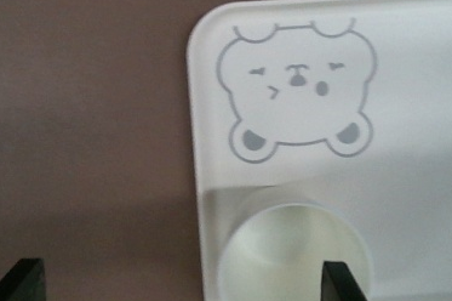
Q1. I need to line up with the white cup. How far sideways? Answer in a sentence.
A1. I need to move sideways to line up with the white cup, and the move is 55mm to the right.

Q2. How far must the end effector move forward until its tips are level with the white cup? Answer in a sentence.
A2. The approach depth from the fingertips to the white cup is about 144mm.

